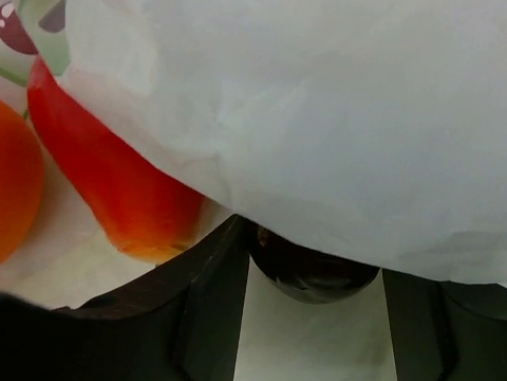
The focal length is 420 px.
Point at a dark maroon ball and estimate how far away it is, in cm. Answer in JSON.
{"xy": [312, 279], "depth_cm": 12.0}
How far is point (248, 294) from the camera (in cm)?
15.3
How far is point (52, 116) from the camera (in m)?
0.135
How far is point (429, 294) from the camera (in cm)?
8.0
